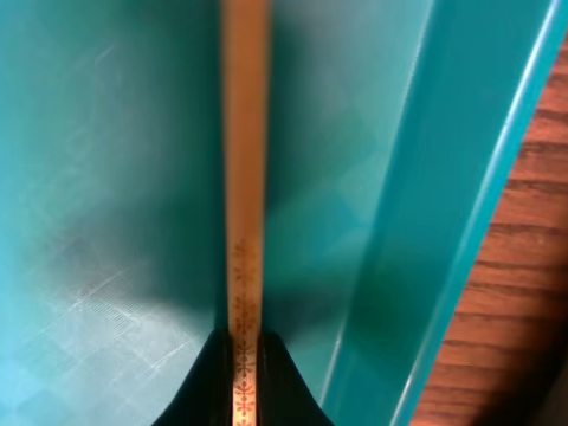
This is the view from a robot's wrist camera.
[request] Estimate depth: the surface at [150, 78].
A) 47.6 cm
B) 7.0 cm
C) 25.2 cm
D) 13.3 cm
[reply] B) 7.0 cm
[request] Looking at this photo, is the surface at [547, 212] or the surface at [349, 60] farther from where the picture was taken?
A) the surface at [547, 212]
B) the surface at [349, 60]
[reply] A) the surface at [547, 212]
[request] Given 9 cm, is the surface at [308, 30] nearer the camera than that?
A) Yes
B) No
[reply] A) Yes
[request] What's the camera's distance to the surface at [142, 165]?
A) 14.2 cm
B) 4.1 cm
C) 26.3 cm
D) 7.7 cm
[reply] D) 7.7 cm
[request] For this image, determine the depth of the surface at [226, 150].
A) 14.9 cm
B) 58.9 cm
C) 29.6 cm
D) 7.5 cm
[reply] D) 7.5 cm
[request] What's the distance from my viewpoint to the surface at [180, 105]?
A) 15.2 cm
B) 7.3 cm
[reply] B) 7.3 cm
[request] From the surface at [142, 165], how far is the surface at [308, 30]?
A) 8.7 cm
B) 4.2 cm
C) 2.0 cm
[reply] B) 4.2 cm
